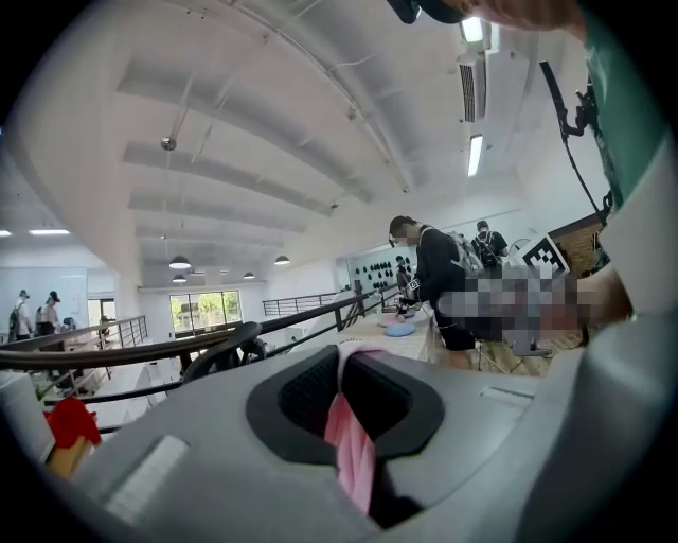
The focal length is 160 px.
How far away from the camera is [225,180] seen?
2.79 meters

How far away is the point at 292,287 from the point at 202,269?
3909 mm

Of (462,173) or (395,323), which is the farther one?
(462,173)

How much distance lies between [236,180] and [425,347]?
433.6cm

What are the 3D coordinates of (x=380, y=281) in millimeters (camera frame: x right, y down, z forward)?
(1690, 578, 6370)

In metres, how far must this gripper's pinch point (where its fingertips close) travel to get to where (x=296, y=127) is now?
3.20

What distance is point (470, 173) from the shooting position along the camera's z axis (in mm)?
2384

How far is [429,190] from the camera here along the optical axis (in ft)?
12.59

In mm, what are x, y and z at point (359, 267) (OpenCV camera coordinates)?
(863, 15, 6753)

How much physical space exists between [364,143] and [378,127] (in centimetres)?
72.2

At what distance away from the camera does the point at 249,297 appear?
6.74m

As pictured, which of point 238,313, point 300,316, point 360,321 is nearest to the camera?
point 300,316

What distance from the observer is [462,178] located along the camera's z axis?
10.756 ft

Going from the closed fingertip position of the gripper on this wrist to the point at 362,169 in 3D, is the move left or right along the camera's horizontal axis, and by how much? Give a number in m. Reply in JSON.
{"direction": "right", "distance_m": 0.552}

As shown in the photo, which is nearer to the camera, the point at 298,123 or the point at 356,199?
the point at 298,123

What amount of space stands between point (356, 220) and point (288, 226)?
2.62m

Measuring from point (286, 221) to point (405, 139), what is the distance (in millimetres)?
4692

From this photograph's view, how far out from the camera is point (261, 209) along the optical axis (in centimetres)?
458.8

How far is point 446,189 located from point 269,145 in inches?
169.59

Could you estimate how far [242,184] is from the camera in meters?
3.11

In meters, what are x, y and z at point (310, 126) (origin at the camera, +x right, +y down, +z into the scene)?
(-0.477, -2.359, 2.139)

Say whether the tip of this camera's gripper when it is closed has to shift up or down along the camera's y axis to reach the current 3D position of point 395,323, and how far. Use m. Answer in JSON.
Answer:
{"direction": "down", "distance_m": 0.466}

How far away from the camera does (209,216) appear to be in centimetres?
371.3

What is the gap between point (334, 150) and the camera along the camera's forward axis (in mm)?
2765

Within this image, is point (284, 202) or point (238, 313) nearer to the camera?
point (284, 202)

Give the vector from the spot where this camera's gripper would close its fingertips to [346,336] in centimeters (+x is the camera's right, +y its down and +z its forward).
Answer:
(6.0, 57.0, 125.3)

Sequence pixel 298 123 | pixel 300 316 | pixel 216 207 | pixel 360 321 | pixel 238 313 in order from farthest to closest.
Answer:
pixel 238 313 → pixel 216 207 → pixel 298 123 → pixel 360 321 → pixel 300 316
